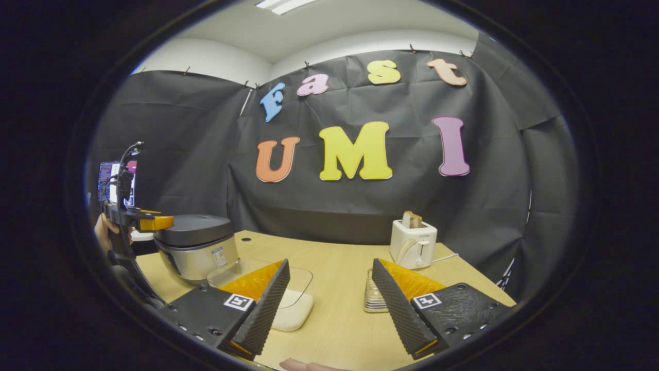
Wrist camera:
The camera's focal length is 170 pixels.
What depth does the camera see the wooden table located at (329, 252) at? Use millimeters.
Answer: 693 mm
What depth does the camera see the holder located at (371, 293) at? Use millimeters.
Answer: 276 mm
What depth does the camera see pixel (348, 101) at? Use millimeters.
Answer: 757 mm
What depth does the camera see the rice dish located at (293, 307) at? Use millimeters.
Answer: 286 mm
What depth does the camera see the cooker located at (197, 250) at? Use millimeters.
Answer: 303 mm
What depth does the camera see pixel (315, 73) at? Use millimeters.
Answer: 869 mm
